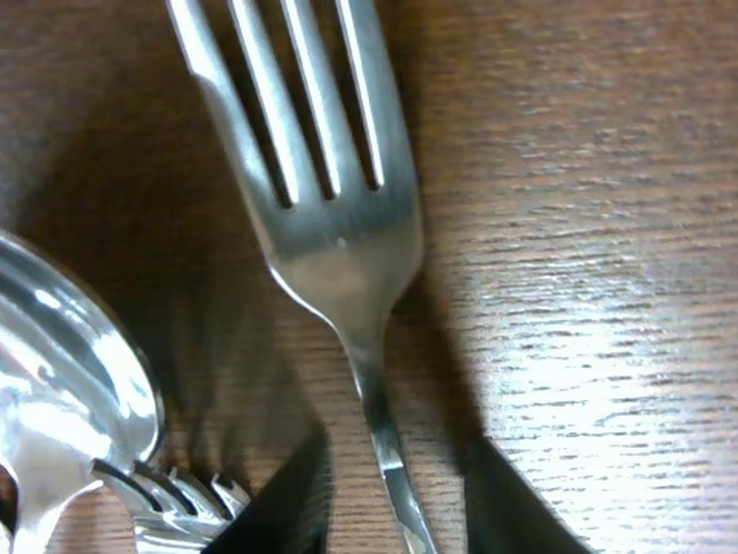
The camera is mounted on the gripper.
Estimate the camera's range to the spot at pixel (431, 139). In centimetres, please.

7.0 centimetres

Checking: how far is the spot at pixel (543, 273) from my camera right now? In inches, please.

3.1 inches

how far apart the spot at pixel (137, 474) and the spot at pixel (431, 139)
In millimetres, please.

80 millimetres

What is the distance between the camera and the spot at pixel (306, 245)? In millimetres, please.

75 millimetres

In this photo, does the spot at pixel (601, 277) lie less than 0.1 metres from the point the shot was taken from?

yes

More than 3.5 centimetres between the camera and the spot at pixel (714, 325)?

yes

